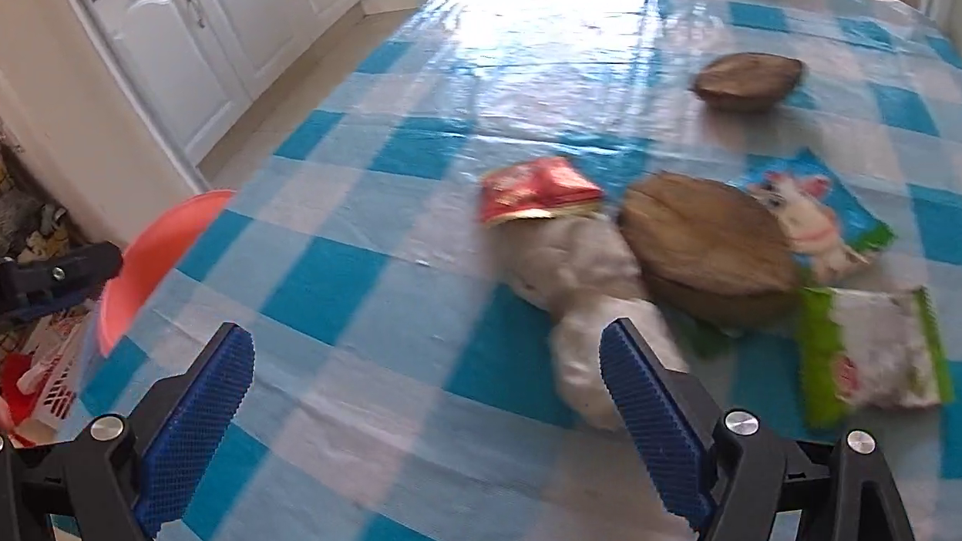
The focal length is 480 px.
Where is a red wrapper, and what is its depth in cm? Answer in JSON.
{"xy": [536, 192], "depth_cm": 19.8}
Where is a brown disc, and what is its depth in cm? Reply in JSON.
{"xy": [710, 256], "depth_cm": 16.2}
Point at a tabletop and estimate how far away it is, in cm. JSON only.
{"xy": [398, 468], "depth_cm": 16.3}
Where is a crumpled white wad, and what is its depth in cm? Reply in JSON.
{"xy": [590, 298], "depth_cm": 16.2}
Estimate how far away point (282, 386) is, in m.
0.202
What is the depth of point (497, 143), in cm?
28.8
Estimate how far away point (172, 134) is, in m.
1.029
